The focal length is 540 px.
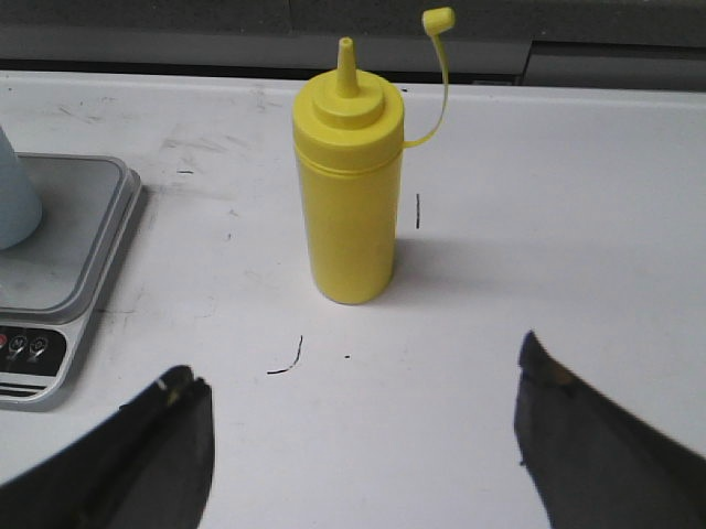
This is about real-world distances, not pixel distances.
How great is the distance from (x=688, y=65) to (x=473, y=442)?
416 millimetres

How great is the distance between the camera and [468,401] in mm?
360

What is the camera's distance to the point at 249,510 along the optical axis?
0.324m

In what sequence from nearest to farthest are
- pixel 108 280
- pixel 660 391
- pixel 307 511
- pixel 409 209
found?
pixel 307 511 < pixel 660 391 < pixel 108 280 < pixel 409 209

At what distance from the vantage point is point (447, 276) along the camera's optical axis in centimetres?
41.6

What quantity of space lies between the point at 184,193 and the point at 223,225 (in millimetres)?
51

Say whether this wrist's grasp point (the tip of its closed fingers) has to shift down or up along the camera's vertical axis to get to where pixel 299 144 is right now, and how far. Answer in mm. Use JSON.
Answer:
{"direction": "up", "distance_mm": 89}

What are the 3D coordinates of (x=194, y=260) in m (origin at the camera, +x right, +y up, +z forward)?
(-0.122, -0.007, 0.427)

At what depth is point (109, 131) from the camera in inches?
20.05

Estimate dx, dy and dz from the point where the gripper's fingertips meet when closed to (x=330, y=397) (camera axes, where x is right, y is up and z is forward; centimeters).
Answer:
(-1.6, -6.5, 24.6)

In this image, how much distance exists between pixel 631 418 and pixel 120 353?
14.29 inches

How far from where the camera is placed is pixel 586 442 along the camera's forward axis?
0.084m

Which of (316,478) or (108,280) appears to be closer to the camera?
(316,478)

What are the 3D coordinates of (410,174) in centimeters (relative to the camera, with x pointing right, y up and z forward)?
(5.4, 6.8, 47.6)

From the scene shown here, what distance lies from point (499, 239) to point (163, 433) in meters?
0.377

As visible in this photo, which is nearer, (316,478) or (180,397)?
(180,397)

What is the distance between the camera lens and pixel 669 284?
1.336 ft

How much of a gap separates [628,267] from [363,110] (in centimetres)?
26.4

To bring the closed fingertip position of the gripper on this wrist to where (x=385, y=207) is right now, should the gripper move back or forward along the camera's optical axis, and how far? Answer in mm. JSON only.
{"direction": "forward", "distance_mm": 201}

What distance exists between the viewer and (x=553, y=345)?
0.382m

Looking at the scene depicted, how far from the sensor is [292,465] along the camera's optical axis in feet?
1.111

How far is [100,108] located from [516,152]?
39.4 cm

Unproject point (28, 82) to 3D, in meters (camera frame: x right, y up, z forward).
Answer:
(-0.323, 0.170, 0.550)

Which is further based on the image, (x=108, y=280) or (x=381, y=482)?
(x=108, y=280)

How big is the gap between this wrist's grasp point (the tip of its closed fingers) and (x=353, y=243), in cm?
22.3

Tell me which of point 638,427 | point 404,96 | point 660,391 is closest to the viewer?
point 638,427

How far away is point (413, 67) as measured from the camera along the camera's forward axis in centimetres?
54.1
